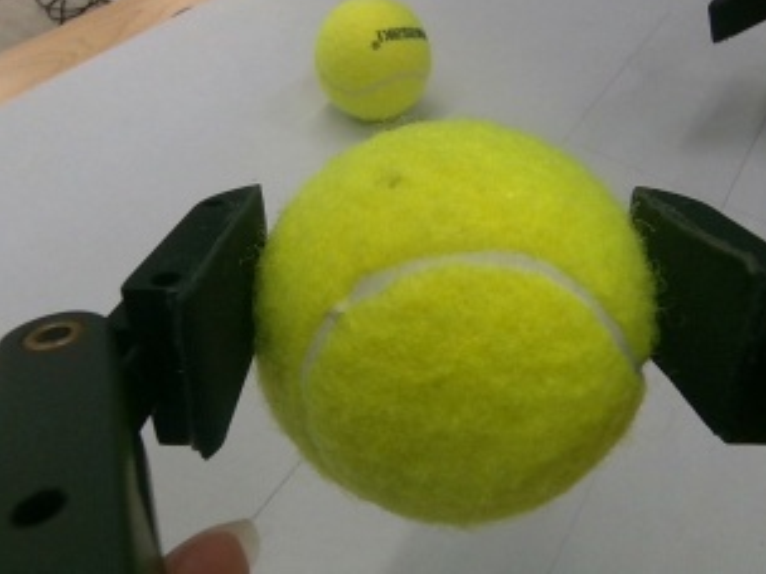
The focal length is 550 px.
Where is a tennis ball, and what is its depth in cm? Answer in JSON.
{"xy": [457, 295], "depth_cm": 7.3}
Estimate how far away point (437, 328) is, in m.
0.07
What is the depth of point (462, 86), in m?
0.35
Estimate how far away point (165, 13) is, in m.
0.45
